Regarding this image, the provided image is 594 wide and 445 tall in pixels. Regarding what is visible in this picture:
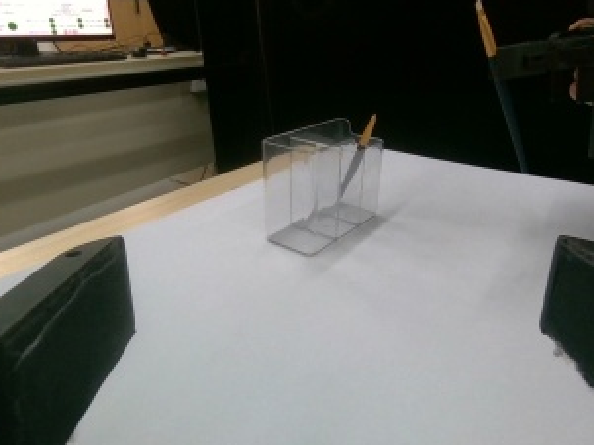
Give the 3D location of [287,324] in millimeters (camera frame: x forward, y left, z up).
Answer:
(296, 7, -71)

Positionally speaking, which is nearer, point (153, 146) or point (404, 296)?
point (404, 296)

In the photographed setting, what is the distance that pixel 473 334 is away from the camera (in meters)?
0.288

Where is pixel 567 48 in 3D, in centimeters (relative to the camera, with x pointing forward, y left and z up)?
(31.2, -19.8, 12.8)

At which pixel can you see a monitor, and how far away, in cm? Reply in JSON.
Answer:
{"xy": [24, 12], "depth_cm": 142.0}

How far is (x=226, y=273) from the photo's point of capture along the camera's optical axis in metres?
0.358

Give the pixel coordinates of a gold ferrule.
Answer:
[367, 132]

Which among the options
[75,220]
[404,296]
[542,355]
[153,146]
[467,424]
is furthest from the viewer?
[153,146]

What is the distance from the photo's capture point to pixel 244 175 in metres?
0.639

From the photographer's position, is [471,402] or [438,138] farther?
[438,138]

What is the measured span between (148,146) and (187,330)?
61.86 inches

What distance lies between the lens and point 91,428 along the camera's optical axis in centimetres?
21.6

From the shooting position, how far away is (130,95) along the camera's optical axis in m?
1.601

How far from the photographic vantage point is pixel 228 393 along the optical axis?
239mm

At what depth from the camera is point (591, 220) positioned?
45.4 cm

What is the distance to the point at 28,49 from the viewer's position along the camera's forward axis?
155.6 cm

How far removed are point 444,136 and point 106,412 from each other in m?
1.107

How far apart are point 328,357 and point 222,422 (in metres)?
0.077

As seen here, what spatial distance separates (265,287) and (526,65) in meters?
0.260
